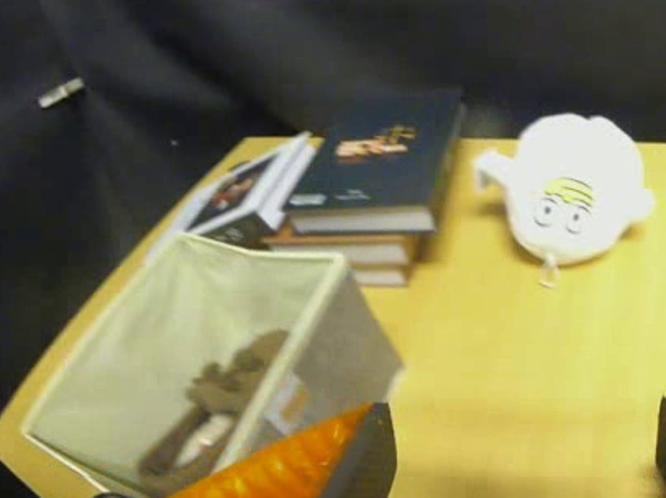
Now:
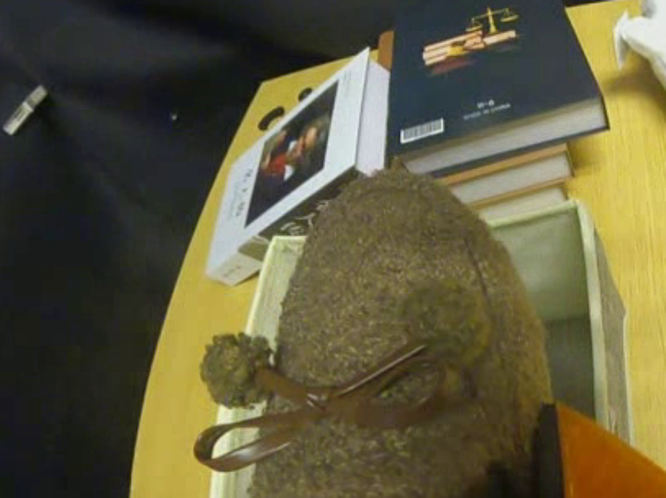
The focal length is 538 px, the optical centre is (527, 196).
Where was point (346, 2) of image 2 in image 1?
[321, 91]
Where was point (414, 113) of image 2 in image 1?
[309, 186]
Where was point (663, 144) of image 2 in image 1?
[496, 258]
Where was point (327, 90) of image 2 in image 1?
[272, 155]
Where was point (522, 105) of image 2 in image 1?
[377, 199]
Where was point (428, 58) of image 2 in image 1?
[341, 150]
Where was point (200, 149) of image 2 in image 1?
[183, 175]
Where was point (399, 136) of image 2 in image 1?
[292, 199]
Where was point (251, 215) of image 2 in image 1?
[188, 229]
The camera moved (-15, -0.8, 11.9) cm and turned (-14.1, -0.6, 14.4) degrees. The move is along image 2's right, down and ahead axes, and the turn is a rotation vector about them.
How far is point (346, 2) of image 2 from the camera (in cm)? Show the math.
Same point in image 1: (321, 91)
Lens distortion: too large to triangulate
Estimated depth ~ 70.1 cm
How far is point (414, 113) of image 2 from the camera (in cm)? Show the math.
Same point in image 1: (309, 186)
Lens distortion: too large to triangulate
Estimated depth ~ 41.4 cm
